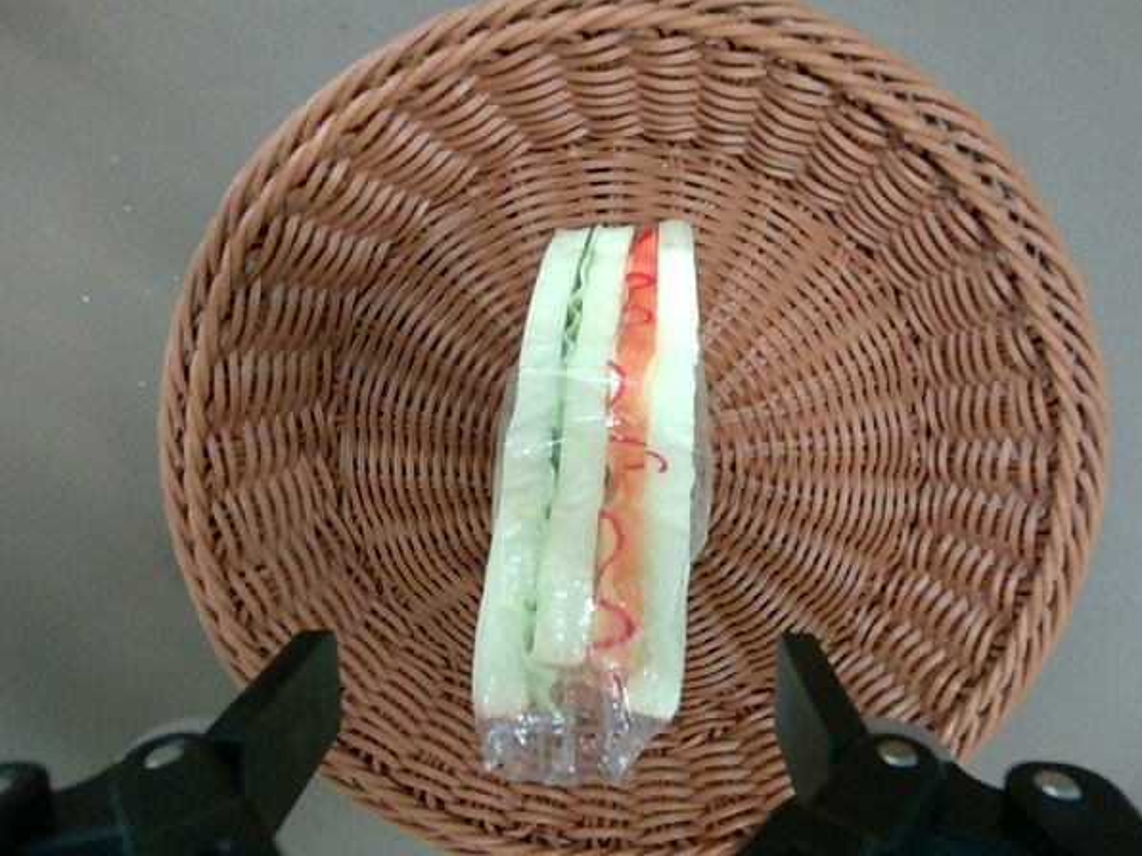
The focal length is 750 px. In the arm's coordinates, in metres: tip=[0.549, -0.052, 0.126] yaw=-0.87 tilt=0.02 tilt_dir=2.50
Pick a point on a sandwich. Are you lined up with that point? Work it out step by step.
Sandwich: at (594, 493)
Spot straight below the gripper: (563, 644)
Error right in the picture ≈ 0.006 m
Error up in the picture ≈ 0.026 m
Picture right, in the arm's axes = (cos(yaw), sin(yaw)) = (cos(-0.87), sin(-0.87)) = (0.645, -0.764)
Picture up, in the arm's axes = (-sin(yaw), cos(yaw)) = (0.764, 0.645)
Move = error right × picture right + error up × picture up = 0.006 × (0.645, -0.764) + 0.026 × (0.764, 0.645) = (0.024, 0.012) m
New position = tip + move = (0.549, -0.052) + (0.024, 0.012) = (0.573, -0.040) m
Length of the move = √(0.024² + 0.012²) = 0.027 m
Lined up (within 0.02 m)? 0.027 ≥ 0.02, so no
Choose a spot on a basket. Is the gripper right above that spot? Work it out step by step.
Basket: at (901, 359)
Spot straight below the gripper: (563, 644)
Error right in the picture ≈ 0.111 m
Error up in the picture ≈ 0.049 m
Picture right, in the arm's axes = (cos(yaw), sin(yaw)) = (cos(-0.87), sin(-0.87)) = (0.645, -0.764)
Picture up, in the arm's axes = (-sin(yaw), cos(yaw)) = (0.764, 0.645)
Move = error right × picture right + error up × picture up = 0.111 × (0.645, -0.764) + 0.049 × (0.764, 0.645) = (0.109, -0.053) m
New position = tip + move = (0.549, -0.052) + (0.109, -0.053) = (0.658, -0.105) m
Length of the move = √(0.109² + (-0.053)²) = 0.121 m
Lined up (within 0.02 m)? 0.121 ≥ 0.02, so no
